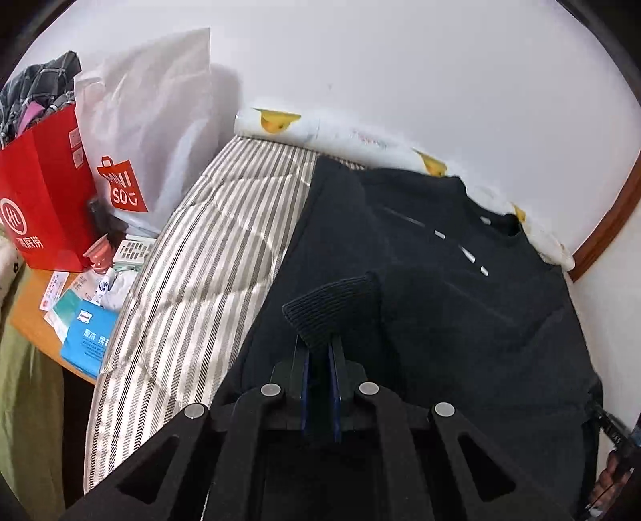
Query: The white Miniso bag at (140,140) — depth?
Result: Roughly 21.3 cm.
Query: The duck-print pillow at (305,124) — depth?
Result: Roughly 28.8 cm.
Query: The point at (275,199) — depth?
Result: Roughly 23.0 cm.
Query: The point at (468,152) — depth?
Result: Roughly 32.7 cm.
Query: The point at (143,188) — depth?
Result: Roughly 26.0 cm.
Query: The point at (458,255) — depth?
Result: Roughly 22.4 cm.
